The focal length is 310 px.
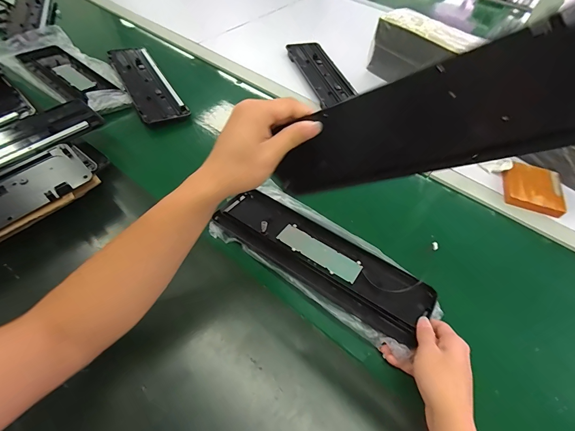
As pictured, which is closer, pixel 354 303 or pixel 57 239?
pixel 354 303

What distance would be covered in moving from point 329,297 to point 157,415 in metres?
0.258

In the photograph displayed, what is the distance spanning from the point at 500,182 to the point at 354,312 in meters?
0.430

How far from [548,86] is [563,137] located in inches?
1.79

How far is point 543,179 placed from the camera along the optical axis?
0.611 meters

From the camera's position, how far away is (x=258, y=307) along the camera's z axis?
0.453 m

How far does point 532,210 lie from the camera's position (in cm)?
58.9

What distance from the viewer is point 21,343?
28.9cm

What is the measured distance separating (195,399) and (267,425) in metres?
0.092

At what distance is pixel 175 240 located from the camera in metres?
0.336

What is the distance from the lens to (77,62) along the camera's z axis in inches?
32.55

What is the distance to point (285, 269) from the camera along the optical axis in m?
0.476

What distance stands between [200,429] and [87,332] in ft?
0.559

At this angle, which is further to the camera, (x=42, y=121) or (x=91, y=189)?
(x=42, y=121)

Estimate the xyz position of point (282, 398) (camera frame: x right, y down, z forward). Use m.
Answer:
(-0.006, 0.224, 0.380)

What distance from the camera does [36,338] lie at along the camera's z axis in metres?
0.296

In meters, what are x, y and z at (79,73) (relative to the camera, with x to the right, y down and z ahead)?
(-0.537, -0.366, 0.799)

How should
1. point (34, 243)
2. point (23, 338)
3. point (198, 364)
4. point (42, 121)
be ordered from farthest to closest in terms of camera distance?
point (42, 121) > point (34, 243) > point (198, 364) > point (23, 338)

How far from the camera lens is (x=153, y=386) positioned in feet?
1.254

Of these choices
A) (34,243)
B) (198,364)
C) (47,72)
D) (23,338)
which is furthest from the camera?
(47,72)

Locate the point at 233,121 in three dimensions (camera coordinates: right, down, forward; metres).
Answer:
(-0.054, -0.094, 0.312)

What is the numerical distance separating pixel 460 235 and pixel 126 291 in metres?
0.532
